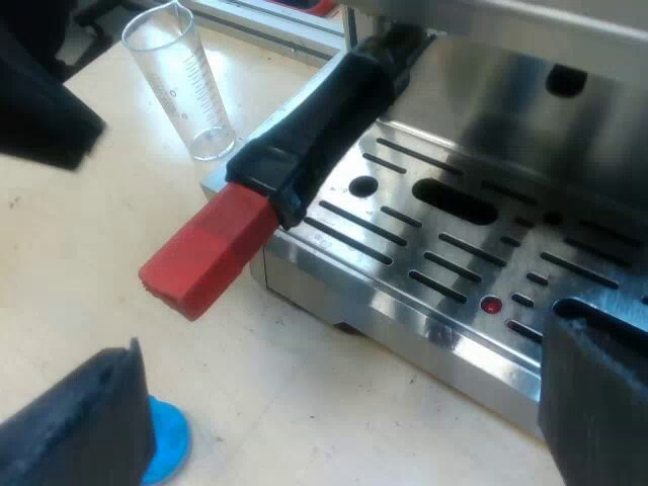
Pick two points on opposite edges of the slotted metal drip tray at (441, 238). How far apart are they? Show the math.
Real size ≈ 13.2 cm
Edge pixels: (416, 362), (521, 171)
Size in pixels = √((521 − 416)² + (362 − 171)²) = 218 px
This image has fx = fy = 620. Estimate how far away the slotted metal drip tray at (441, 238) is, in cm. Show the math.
Depth = focal length × real size ÷ size in pixels = 620 × 13.2 ÷ 218 = 37.5 cm
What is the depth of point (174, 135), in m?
0.547
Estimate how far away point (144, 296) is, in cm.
44.5
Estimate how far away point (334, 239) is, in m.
0.372
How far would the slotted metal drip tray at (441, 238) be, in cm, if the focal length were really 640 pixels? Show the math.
Depth = focal length × real size ÷ size in pixels = 640 × 13.2 ÷ 218 = 38.8 cm
